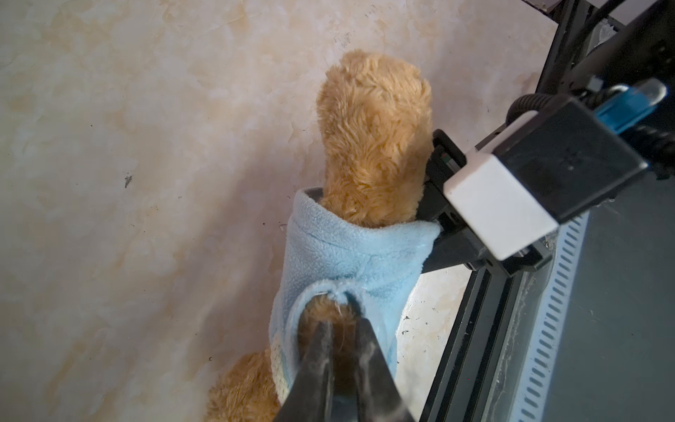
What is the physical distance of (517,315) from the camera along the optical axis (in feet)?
0.962

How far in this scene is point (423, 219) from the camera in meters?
0.153

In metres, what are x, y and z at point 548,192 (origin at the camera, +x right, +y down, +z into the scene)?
(0.064, -0.002, 0.072)

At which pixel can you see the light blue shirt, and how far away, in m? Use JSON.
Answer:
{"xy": [347, 256], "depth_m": 0.108}

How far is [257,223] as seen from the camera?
0.277m

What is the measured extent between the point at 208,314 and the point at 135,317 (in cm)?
7.1

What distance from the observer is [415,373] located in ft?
0.884

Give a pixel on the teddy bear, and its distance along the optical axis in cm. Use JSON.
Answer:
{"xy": [373, 127], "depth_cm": 11.4}

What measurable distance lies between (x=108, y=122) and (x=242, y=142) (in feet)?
0.506

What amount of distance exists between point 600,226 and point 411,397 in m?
0.349

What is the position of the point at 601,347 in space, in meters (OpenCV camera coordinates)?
(0.334, 0.177, 0.301)

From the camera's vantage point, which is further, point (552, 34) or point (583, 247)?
point (552, 34)

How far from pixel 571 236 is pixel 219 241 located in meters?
0.465

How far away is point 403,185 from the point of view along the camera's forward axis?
0.124 metres

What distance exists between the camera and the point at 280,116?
0.309 meters

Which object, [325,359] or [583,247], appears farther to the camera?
[583,247]

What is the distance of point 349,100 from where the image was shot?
0.114 metres

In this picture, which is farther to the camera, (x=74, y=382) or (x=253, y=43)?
(x=253, y=43)

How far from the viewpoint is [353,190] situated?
121 mm
